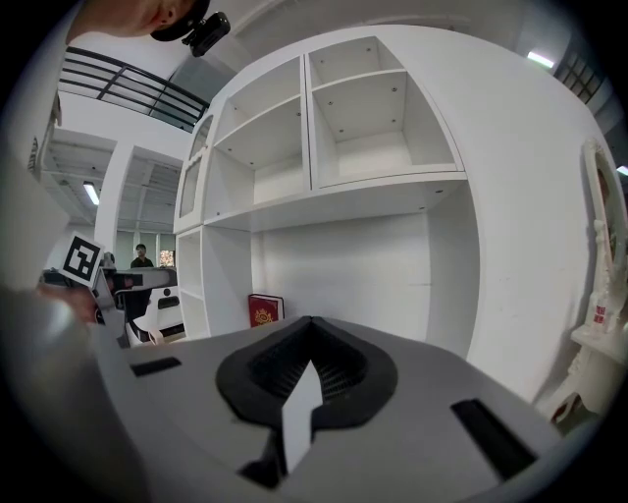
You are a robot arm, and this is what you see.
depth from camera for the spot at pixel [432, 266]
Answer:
15.0in.
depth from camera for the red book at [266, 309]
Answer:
21.1in.
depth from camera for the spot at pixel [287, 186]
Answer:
23.1in.
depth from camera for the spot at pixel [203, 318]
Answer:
23.4in.
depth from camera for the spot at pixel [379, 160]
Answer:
17.7in.
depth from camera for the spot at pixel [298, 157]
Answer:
22.4in.
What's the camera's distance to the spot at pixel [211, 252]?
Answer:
17.8in.
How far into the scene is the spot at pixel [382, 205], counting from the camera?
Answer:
13.4in.
